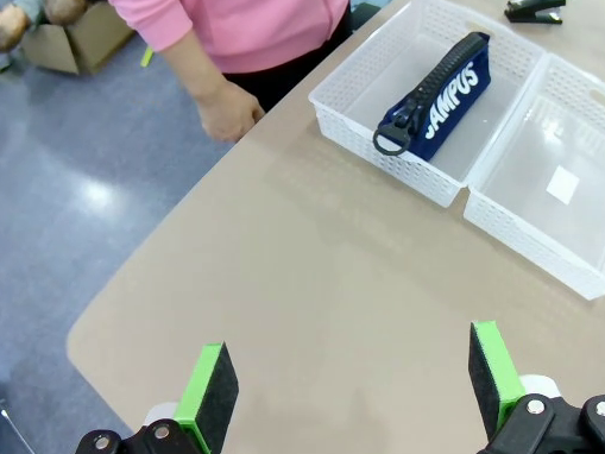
Query: quick q: the point at [16, 128] farther from cam than the point at [10, 220]?
Result: Yes
Query: Does the point at [68, 420] fall at a range of less than 80 in from the camera?
Result: Yes
Query: the point at [20, 220] or the point at [472, 194] nearer to camera
Result: The point at [472, 194]
